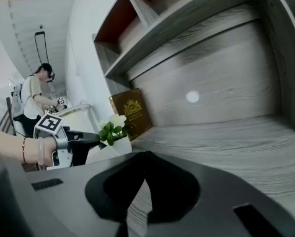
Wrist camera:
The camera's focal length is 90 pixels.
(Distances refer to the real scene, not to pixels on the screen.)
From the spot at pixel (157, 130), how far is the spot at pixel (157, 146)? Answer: About 12.7 centimeters apart.
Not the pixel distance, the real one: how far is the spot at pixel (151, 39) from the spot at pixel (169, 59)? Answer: Straight line: 11.1 centimeters.
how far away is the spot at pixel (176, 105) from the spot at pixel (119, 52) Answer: ~43.2 centimeters
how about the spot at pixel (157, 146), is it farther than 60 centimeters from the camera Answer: no
